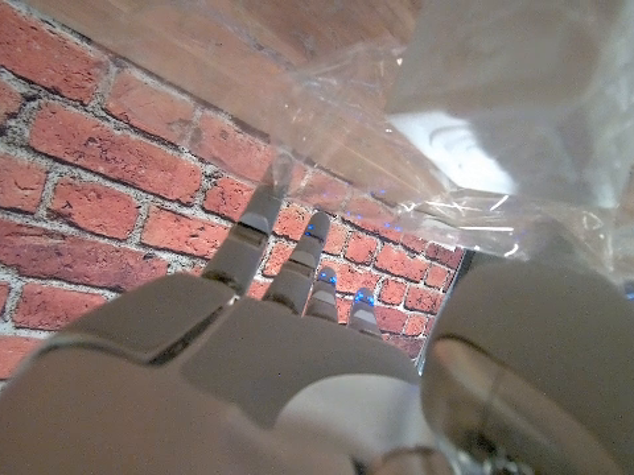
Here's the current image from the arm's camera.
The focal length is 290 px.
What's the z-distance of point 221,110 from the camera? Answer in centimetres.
Its depth is about 45.9 cm.
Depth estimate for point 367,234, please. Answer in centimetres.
The camera is 65.1 cm from point 367,234.
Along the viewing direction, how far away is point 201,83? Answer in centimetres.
It's about 36.0 cm away.
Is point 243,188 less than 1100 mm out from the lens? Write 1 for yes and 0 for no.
1
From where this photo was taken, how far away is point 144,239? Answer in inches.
Depth: 17.8 in.
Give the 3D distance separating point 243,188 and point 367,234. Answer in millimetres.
286 mm or so.
